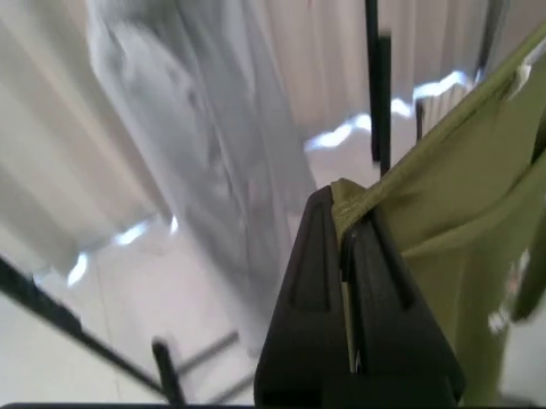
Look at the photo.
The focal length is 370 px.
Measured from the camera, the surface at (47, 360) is 46.5 inches away.
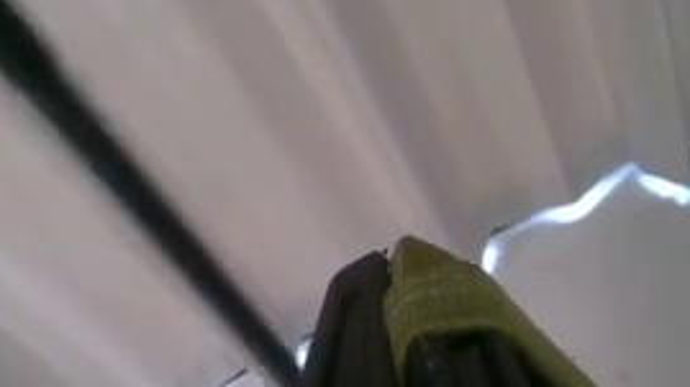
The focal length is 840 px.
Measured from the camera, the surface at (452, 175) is 52.8 inches away.
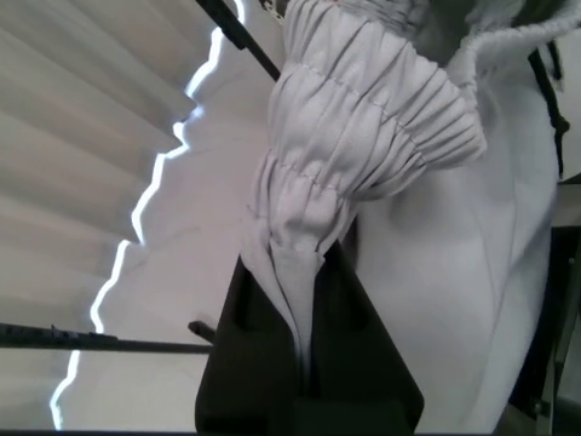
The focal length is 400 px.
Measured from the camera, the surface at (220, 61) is 61.8 inches away.
